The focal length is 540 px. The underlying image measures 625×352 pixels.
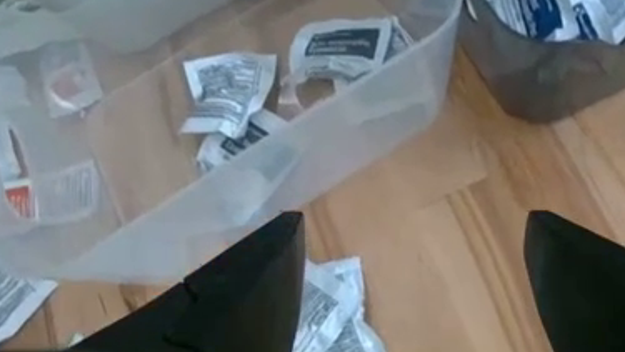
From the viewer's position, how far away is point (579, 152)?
23.7 cm

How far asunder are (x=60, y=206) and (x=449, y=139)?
8.02 inches

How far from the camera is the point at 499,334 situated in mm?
222

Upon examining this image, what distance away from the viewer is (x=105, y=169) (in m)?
0.303

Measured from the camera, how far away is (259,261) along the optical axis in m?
0.083

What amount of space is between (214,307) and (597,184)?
8.38 inches

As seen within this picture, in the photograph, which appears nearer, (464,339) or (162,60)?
(464,339)

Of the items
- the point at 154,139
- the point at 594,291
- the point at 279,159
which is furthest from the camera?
the point at 154,139

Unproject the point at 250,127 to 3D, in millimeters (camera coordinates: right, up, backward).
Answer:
(-30, 25, -276)

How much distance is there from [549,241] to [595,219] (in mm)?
159

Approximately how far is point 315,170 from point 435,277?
71 millimetres

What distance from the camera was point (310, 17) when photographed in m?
0.299

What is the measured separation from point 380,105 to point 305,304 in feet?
0.302

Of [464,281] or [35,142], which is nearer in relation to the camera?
[464,281]

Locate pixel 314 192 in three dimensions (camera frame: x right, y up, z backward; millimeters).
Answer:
(2, -8, -260)

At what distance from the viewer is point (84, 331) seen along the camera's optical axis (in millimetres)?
273

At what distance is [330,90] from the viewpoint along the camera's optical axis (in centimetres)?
27.4

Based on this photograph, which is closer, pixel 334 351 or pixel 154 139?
pixel 334 351

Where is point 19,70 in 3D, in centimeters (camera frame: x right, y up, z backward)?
(-17.1, 6.3, -33.4)

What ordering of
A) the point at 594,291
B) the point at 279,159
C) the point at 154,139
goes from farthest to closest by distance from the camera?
the point at 154,139, the point at 279,159, the point at 594,291

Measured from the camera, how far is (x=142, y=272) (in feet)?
0.745

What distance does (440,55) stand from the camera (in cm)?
20.4
